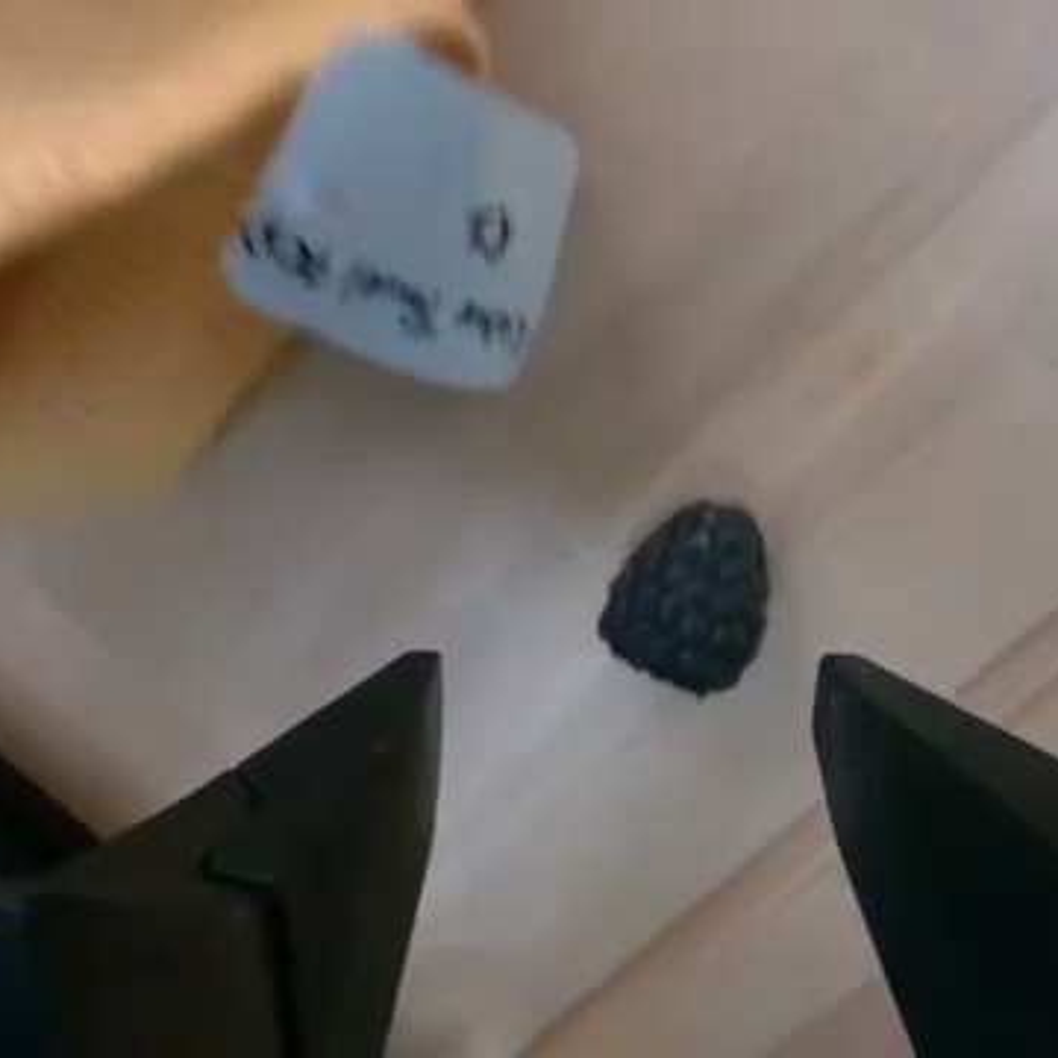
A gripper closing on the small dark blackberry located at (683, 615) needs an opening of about 0.021 meters.
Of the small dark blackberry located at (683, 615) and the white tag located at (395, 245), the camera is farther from the small dark blackberry.
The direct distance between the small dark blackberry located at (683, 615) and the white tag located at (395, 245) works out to 0.061 meters.
